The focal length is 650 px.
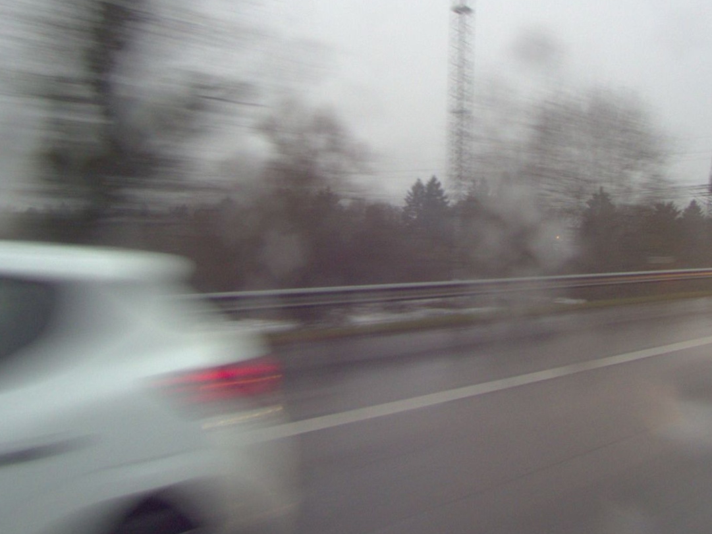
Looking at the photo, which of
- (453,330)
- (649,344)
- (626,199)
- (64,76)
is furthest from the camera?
(626,199)

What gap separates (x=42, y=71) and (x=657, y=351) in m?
11.0

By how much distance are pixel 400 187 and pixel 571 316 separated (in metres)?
6.31

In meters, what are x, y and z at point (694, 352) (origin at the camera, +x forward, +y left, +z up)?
(8.53, -4.52, -1.10)

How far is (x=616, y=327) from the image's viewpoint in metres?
10.9

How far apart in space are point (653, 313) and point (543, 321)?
313cm

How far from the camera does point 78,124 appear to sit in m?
12.3

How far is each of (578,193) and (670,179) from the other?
3.31m

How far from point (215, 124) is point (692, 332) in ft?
35.8

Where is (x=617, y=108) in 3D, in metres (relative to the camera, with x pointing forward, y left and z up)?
(23.98, -9.92, 5.76)

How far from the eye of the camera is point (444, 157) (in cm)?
2225

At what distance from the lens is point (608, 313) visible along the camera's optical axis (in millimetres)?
13296

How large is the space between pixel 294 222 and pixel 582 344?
26.4ft

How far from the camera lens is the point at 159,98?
1236 centimetres

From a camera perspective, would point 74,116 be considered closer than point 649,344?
No

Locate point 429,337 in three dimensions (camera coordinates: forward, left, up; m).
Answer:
(10.17, -1.16, -1.05)

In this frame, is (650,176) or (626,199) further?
(626,199)

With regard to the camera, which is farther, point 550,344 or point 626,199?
point 626,199

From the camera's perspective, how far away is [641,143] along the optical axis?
2509cm

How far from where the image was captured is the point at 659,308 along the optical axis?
14039 mm

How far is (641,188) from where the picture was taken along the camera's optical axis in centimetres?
2541

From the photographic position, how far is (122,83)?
12.2 m

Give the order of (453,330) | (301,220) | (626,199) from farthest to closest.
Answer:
(626,199) > (301,220) > (453,330)
